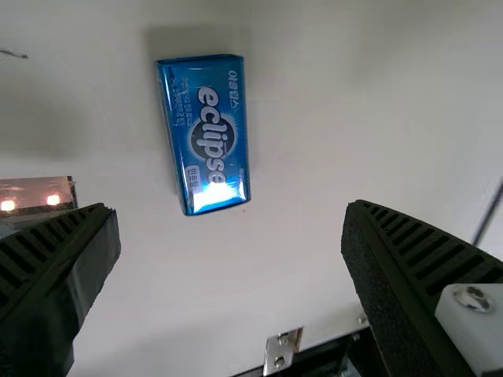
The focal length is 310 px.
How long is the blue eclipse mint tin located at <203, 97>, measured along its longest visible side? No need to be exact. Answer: 70 millimetres
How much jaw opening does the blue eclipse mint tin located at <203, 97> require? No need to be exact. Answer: 34 millimetres
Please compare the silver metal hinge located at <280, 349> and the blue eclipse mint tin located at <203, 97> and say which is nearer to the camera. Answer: The blue eclipse mint tin
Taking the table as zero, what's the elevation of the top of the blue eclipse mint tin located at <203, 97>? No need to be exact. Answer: 27 millimetres
